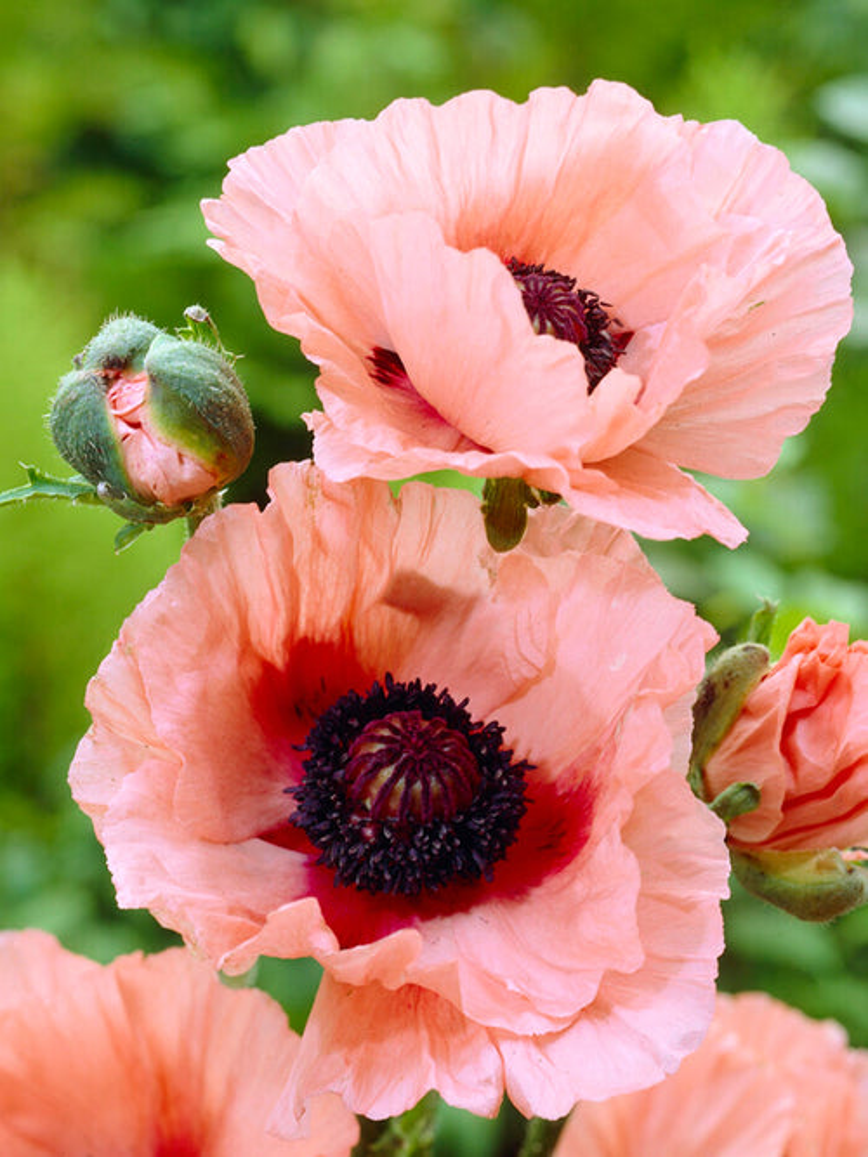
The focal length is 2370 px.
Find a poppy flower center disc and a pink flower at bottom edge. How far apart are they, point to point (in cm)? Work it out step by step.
Poppy flower center disc: pixel (408, 790), depth ≈ 40.9 cm
Pink flower at bottom edge: pixel (424, 791), depth ≈ 40.9 cm
Offset in the image plane ≈ 0.3 cm
Depth offset = 40.9 - 40.9 = 0.0 cm
Straight-line distance = √(offset in the image plane² + depth offset²) = √(0.3² + 0.0²) = 0.3 cm
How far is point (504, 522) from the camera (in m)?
0.39
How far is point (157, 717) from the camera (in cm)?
38.3
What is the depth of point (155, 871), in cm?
37.2
